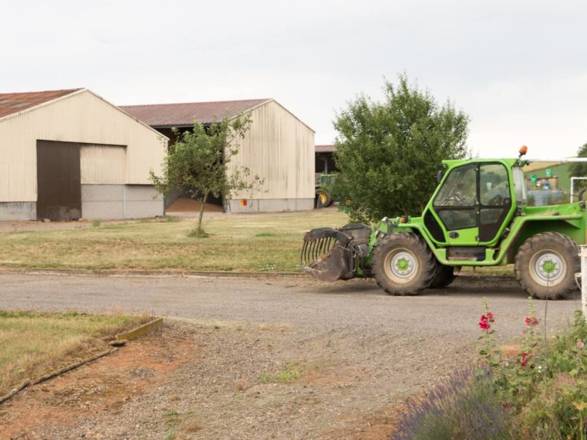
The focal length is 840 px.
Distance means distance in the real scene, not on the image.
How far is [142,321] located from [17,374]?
2715mm

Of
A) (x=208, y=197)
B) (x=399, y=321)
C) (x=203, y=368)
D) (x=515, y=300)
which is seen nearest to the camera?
(x=203, y=368)

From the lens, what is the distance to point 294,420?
682 centimetres

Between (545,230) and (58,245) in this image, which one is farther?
(58,245)

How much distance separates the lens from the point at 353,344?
985 centimetres

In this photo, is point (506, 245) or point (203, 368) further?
point (506, 245)

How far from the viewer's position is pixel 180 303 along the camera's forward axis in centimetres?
1362

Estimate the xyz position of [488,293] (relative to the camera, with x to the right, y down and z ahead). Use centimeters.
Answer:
(351, 132, 1509)

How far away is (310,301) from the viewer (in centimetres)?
1380

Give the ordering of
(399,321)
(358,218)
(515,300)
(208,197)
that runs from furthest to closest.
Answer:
(208,197) > (358,218) > (515,300) > (399,321)

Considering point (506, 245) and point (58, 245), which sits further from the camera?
point (58, 245)

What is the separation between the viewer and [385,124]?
63.7 feet

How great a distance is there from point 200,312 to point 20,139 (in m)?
25.7

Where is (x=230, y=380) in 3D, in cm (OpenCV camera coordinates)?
(-62, 159, 826)

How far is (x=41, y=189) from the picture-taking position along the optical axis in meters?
36.9

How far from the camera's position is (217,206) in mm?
50845

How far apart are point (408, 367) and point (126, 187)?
35094 millimetres

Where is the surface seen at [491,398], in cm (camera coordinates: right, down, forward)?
(129, 117, 551)

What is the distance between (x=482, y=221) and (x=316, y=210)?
4052 cm

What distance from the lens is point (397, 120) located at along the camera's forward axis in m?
19.6

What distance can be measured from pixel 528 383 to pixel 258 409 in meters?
2.47

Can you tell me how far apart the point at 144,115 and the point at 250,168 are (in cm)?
959

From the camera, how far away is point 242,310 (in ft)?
41.7
